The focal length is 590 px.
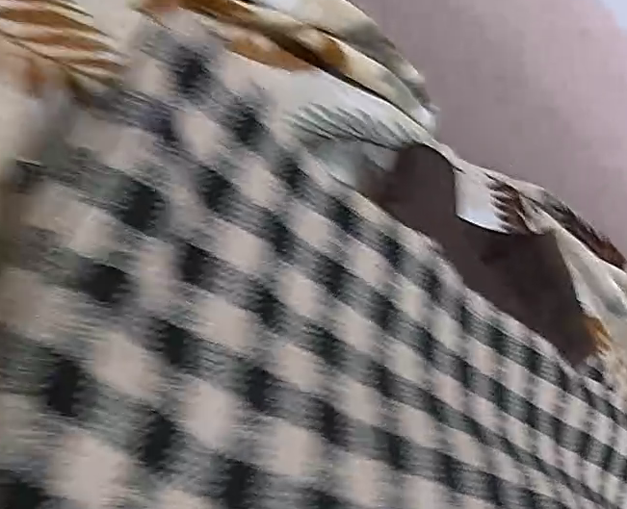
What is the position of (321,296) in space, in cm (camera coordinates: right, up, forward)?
(0.2, -1.3, 18.9)

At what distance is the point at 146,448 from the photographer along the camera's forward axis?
0.387ft

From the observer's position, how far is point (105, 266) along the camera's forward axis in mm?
136

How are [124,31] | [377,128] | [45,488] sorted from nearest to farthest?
[45,488] → [124,31] → [377,128]

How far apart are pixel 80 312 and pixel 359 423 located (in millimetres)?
87

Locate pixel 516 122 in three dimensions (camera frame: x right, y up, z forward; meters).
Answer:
(0.179, 0.122, 0.492)

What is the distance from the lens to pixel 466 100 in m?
0.477

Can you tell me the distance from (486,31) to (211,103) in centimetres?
35.2

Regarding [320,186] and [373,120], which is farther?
[373,120]

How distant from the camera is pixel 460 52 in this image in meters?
0.454

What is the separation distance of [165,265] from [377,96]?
0.307m

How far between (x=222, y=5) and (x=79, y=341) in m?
0.268

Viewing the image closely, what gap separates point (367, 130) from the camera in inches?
14.43

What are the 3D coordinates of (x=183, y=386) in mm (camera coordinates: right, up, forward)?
(-30, -31, 133)

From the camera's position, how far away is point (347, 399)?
171mm

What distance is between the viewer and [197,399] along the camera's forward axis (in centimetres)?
13.3

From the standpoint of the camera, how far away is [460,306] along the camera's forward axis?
0.833 ft

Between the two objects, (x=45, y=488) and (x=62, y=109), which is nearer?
(x=45, y=488)

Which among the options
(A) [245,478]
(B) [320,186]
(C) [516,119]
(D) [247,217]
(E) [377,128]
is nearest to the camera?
(A) [245,478]

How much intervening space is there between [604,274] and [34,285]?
0.516m

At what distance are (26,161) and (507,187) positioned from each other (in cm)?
42.8

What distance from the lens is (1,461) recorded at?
0.098m

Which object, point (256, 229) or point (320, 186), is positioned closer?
point (256, 229)
